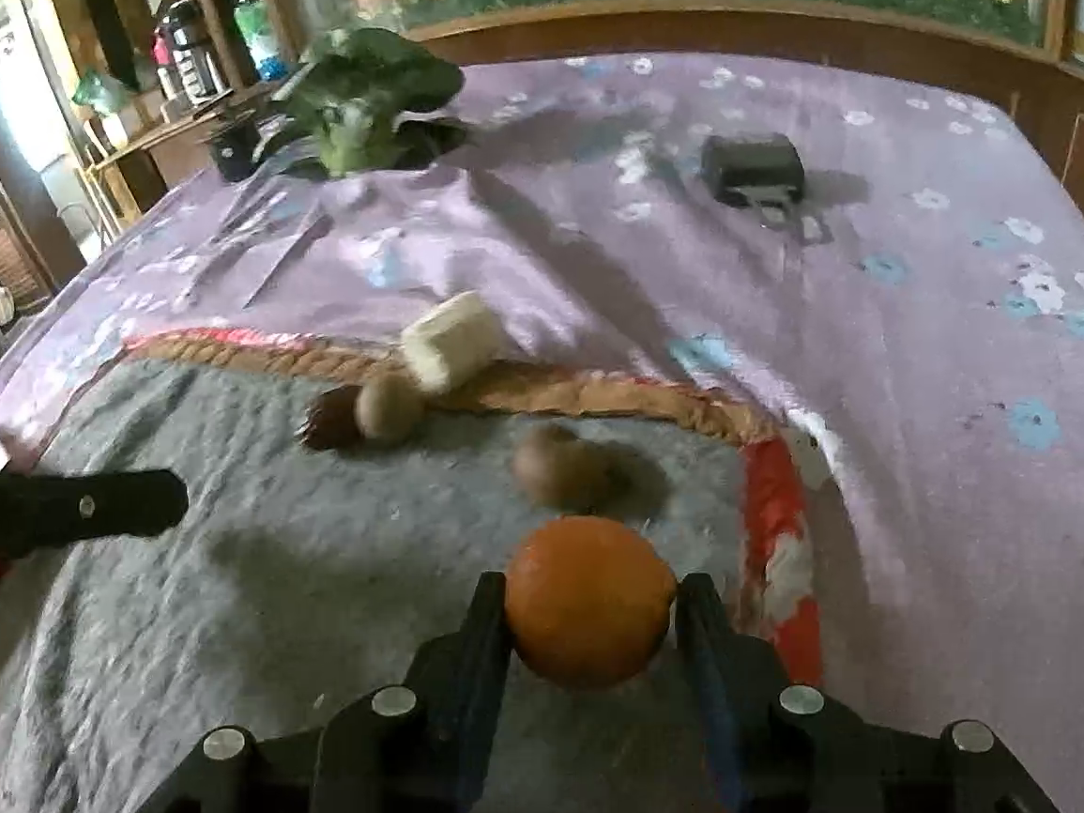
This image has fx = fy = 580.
Prompt: Suppose the larger orange @ column 587, row 589 and the brown round fruit @ column 331, row 427 swapped positions. From the camera's view, which side of the brown round fruit @ column 331, row 427 would the larger orange @ column 587, row 589 sit on, left or right?
(A) right
(B) left
Response: (B) left

Prompt: Suppose the larger orange @ column 587, row 589 was accidentally set down in the brown round fruit @ column 331, row 427's spot. To return it, should it go left or right in this view?
(A) left
(B) right
Response: (B) right

